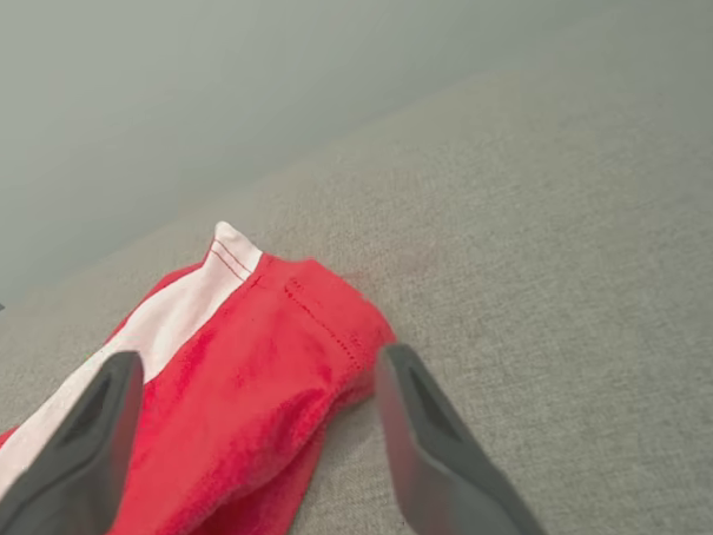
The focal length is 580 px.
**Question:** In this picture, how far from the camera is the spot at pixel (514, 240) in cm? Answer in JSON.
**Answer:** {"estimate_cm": 22.5}

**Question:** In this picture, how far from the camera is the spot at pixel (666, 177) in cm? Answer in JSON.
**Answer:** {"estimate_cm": 21.7}

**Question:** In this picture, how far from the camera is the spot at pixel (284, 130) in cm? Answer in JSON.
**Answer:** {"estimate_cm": 66.1}

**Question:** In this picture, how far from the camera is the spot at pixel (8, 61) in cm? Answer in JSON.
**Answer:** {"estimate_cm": 58.2}

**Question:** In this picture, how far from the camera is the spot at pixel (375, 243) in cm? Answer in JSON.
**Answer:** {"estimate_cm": 25.9}

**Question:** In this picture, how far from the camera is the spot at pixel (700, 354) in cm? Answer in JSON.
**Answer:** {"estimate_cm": 16.7}

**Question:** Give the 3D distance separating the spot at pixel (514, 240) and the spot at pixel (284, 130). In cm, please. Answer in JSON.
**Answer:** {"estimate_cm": 47.9}

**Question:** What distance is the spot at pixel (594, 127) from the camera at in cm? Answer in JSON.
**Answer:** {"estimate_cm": 25.4}

